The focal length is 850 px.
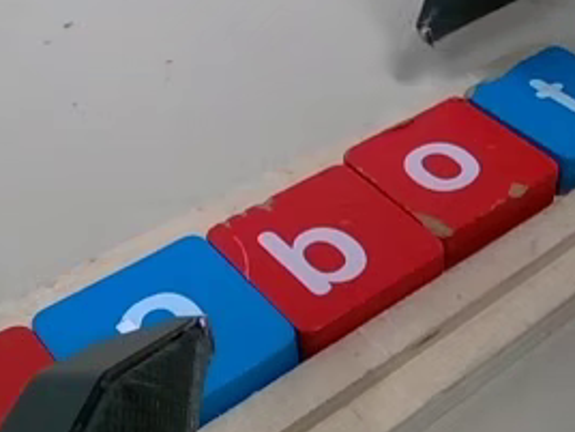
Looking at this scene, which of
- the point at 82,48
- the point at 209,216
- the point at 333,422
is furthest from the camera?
the point at 82,48

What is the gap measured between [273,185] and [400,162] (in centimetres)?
2.6

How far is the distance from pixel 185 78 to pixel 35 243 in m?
0.058

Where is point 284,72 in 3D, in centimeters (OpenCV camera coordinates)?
(0.0, -3.4, 20.7)

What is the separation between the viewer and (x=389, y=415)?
0.132 meters

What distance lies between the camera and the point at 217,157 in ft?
0.603

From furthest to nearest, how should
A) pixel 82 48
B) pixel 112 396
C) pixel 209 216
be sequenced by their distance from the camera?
pixel 82 48 > pixel 209 216 > pixel 112 396

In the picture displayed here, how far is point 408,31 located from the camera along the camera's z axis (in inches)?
8.59

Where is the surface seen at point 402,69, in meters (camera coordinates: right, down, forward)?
(0.028, -0.035, 0.207)

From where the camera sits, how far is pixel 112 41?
0.219 meters

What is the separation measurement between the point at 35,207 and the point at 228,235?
0.044m

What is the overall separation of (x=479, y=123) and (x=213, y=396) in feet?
0.262

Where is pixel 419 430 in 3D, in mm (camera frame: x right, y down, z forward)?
(21, 35, 134)

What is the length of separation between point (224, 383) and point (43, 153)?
0.079 metres

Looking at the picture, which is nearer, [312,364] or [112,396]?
[112,396]

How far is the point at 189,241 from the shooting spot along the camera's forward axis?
15.3 cm

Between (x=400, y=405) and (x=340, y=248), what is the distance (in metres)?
0.031

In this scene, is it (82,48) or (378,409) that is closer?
(378,409)

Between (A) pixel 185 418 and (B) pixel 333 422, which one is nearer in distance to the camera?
(A) pixel 185 418

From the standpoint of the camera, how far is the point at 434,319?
14.4 cm

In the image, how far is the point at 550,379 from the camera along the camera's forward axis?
0.140m

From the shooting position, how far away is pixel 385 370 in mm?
138

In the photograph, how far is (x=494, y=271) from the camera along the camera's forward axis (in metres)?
0.151
